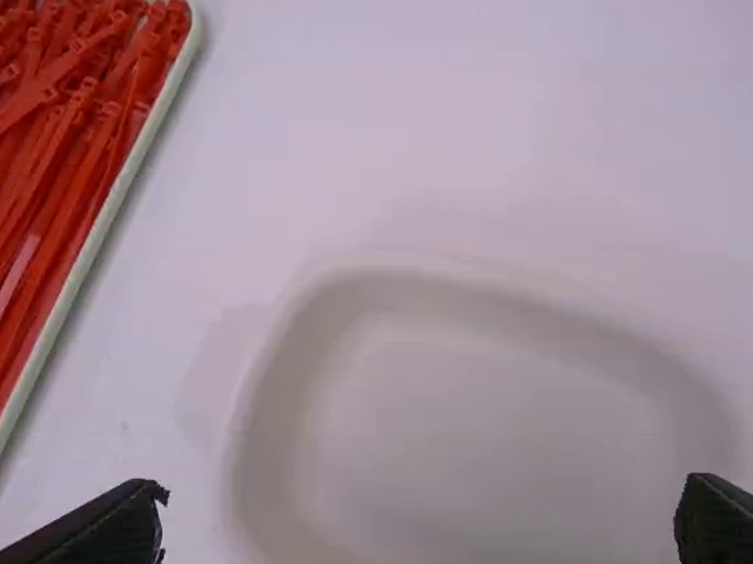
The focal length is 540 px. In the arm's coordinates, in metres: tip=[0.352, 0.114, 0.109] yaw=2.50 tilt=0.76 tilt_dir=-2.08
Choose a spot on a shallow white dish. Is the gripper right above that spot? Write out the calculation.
Shallow white dish: pixel (485, 428)
Going straight down, the gripper lands at: (465, 488)
Error right in the image: about 0.009 m
Error up in the image: about 0.024 m
Image right, in the arm's axes = (cos(yaw), sin(yaw)) = (cos(2.50), sin(2.50)) = (-0.801, 0.598)
Image up, in the arm's axes = (-sin(yaw), cos(yaw)) = (-0.598, -0.801)
Move = error right * image right + error up * image up = 0.009 * (-0.801, 0.598) + 0.024 * (-0.598, -0.801) = (-0.022, -0.014) m
Target = tip + move = (0.352, 0.114) + (-0.022, -0.014) = (0.330, 0.100) m
Length of the move = sqrt((-0.022)^2 + (-0.014)^2) = 0.026 m
Lined up (within 0.02 m)? 0.026 >= 0.02, so no
